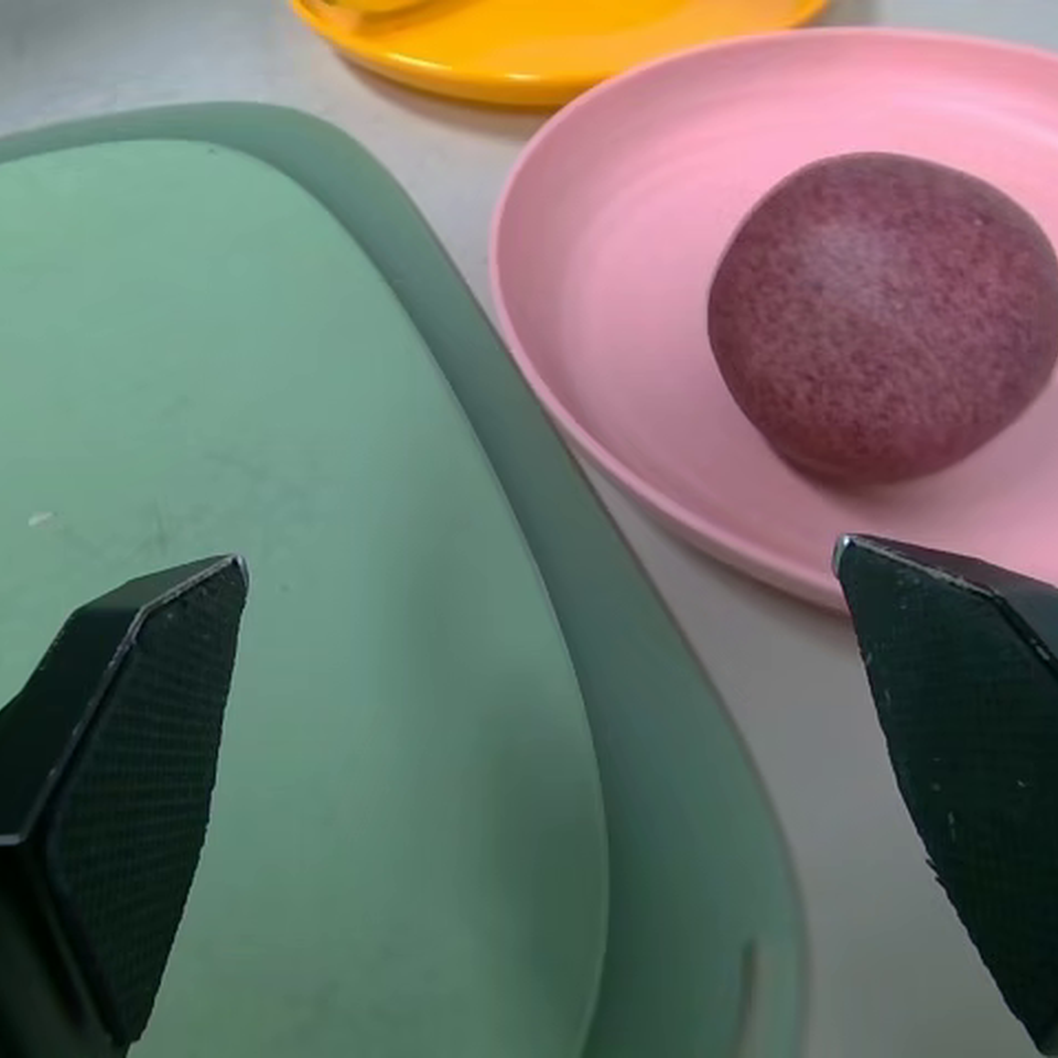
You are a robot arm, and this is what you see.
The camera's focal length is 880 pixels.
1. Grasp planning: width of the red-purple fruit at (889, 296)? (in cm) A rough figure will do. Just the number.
6
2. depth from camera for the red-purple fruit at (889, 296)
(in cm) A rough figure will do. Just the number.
15
